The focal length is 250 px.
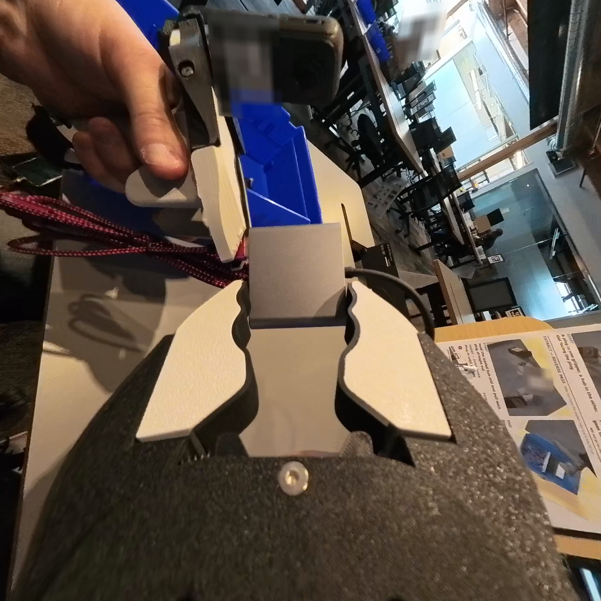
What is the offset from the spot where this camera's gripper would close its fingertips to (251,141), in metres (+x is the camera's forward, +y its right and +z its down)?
(0.315, -0.088, -0.280)

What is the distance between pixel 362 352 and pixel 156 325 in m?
0.26

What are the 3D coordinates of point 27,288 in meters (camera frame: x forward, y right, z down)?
(0.328, -0.355, -0.015)

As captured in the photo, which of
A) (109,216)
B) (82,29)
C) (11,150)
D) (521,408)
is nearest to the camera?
(82,29)

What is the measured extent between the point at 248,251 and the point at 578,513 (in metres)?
0.58

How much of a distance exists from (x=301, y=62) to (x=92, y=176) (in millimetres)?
155

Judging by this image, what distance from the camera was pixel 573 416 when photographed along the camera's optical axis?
391 millimetres

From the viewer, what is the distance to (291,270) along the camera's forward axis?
13.6cm

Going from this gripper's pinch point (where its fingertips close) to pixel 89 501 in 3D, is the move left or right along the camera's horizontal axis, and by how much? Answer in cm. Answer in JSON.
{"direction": "left", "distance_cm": 3.9}

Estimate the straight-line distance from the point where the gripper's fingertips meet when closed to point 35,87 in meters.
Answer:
0.19

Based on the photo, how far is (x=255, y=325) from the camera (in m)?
0.13

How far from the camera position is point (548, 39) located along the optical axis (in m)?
3.79

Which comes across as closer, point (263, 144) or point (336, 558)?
point (336, 558)

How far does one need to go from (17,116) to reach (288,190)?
115.3 cm

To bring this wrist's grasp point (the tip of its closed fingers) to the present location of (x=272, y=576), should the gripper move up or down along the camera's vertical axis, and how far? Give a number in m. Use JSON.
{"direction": "down", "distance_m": 0.051}

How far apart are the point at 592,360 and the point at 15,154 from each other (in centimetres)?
160.6

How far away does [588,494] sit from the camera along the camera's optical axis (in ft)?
1.17

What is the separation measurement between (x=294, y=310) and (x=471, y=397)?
83mm

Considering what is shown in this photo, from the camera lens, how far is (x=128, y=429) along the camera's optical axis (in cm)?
6.2

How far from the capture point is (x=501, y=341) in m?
0.47

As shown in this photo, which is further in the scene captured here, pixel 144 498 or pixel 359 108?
pixel 359 108

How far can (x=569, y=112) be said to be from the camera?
4.29 metres

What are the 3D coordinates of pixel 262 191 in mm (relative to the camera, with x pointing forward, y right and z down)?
(480, -72, -208)

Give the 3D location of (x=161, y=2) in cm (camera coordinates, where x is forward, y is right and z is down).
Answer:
(28.7, -15.8, -34.0)

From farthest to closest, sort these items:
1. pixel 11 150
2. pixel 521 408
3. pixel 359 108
pixel 359 108, pixel 11 150, pixel 521 408

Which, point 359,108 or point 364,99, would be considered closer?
point 364,99

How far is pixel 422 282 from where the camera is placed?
2.37 meters
